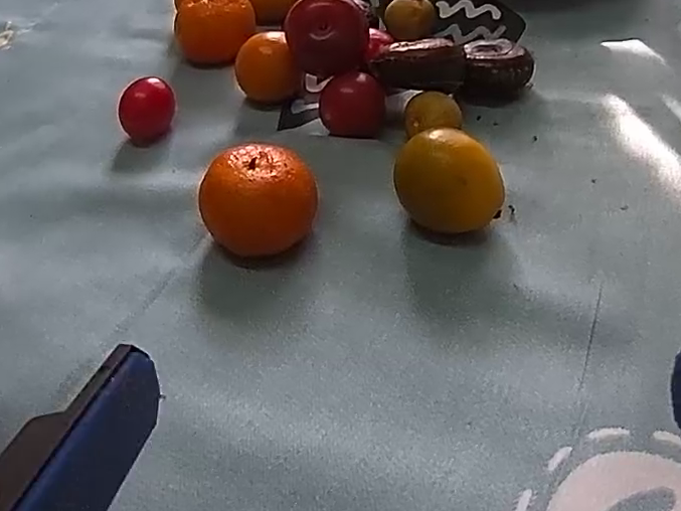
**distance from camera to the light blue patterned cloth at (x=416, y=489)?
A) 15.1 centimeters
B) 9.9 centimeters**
A

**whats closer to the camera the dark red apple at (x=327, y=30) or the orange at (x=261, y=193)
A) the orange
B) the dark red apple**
A

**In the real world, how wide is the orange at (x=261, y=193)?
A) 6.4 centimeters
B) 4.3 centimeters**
B

